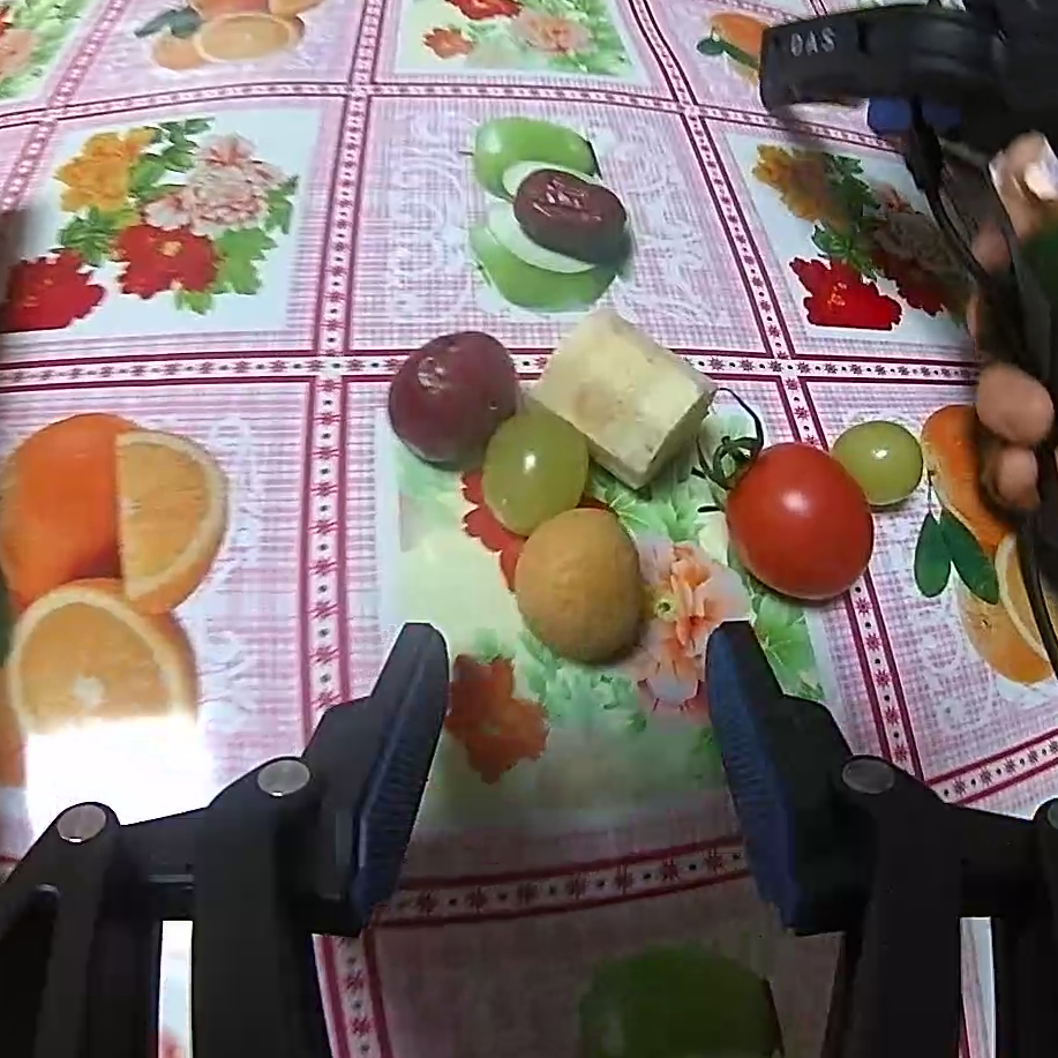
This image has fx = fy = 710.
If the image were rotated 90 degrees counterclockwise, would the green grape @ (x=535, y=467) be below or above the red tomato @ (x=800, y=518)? Below.
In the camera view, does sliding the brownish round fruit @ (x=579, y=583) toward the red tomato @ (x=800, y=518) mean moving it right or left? Right.
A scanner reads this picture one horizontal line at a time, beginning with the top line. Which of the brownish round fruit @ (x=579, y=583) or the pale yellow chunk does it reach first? The pale yellow chunk.
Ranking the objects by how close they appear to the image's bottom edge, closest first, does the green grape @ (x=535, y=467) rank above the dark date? Yes.
